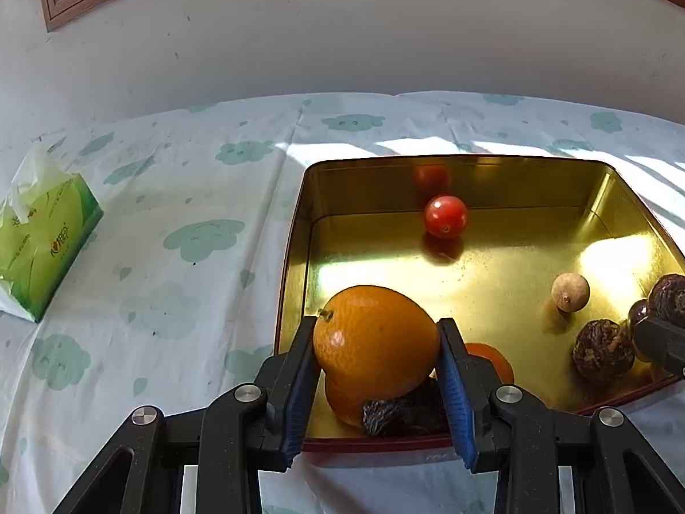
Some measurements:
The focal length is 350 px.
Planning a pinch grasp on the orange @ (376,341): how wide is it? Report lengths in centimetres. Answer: 3.4 cm
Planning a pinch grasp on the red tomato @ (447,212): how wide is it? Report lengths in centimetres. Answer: 2.9 cm
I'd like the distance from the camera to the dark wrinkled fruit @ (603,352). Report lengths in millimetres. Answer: 151 mm
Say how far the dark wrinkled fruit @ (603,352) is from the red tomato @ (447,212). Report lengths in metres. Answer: 0.131 m
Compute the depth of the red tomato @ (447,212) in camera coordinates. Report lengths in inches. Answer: 9.0 in
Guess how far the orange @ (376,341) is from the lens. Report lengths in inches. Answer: 3.6 in
